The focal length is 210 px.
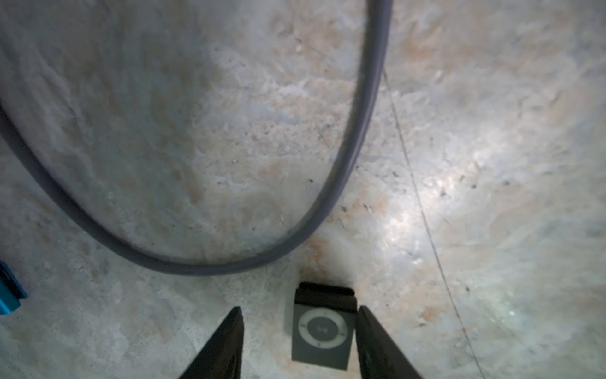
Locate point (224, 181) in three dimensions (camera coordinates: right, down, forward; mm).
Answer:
(-32, -5, 93)

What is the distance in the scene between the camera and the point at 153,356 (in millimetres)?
145

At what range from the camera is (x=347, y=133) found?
0.078 metres

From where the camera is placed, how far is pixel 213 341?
0.073m

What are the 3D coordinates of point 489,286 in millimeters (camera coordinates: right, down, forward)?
(82, 37, 91)

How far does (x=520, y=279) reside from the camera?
8.8 cm

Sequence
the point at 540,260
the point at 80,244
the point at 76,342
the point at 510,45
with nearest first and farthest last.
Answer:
1. the point at 510,45
2. the point at 540,260
3. the point at 80,244
4. the point at 76,342

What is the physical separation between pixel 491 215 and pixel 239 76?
10.7 centimetres

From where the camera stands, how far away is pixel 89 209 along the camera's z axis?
110mm

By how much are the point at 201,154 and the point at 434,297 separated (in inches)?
4.72

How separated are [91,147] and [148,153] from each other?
0.029 m

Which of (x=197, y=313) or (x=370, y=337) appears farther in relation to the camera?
(x=197, y=313)

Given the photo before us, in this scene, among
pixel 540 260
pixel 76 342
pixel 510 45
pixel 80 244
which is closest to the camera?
pixel 510 45

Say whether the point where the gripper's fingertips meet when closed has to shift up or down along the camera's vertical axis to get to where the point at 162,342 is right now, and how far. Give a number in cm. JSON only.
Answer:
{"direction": "down", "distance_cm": 4.1}

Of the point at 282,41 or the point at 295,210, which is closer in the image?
the point at 282,41

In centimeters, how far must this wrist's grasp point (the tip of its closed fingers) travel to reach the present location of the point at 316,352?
2.2

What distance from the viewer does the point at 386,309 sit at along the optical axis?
0.339 ft

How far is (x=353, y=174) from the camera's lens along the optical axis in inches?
3.28

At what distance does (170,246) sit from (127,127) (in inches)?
2.21

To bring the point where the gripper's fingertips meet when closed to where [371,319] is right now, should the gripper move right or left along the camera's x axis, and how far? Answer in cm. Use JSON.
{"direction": "right", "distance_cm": 2.8}

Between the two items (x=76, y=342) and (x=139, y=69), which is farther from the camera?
(x=76, y=342)

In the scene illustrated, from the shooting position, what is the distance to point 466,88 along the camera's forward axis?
69mm

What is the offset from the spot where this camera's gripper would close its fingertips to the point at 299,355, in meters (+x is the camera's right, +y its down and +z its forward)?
(0.000, 0.023, 0.008)

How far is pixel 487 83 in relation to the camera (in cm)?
6.7

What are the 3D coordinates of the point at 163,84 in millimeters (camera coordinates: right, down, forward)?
(-52, -40, 82)

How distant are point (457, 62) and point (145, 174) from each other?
12.8cm
